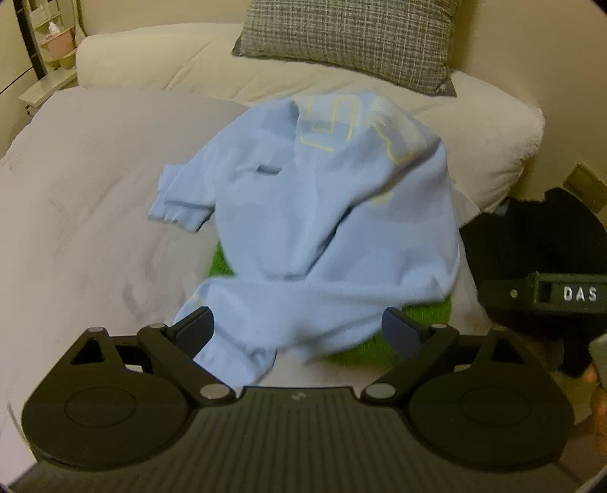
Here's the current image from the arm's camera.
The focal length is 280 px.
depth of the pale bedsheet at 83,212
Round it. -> 39 cm.
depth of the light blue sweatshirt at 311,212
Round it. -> 27 cm.
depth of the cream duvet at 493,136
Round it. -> 38 cm.
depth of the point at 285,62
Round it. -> 45 cm.
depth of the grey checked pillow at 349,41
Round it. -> 37 cm.
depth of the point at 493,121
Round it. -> 37 cm.
